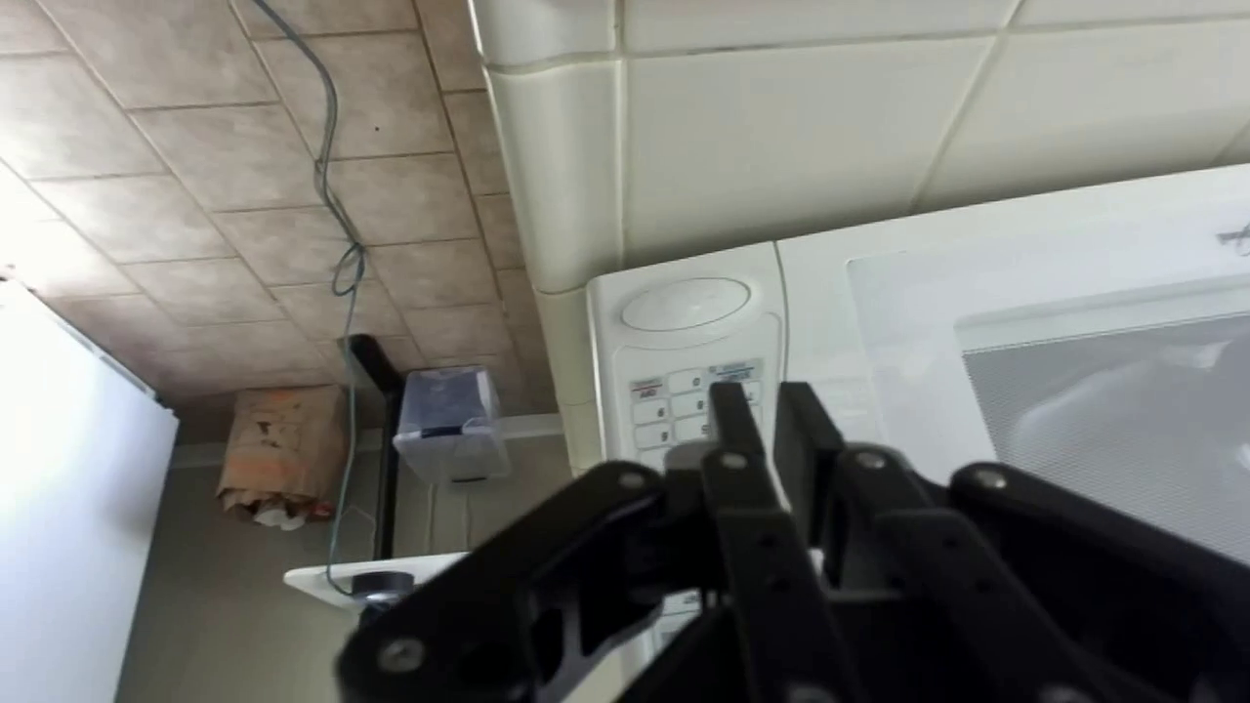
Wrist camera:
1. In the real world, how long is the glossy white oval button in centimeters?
6.3
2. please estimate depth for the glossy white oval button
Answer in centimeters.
35.0
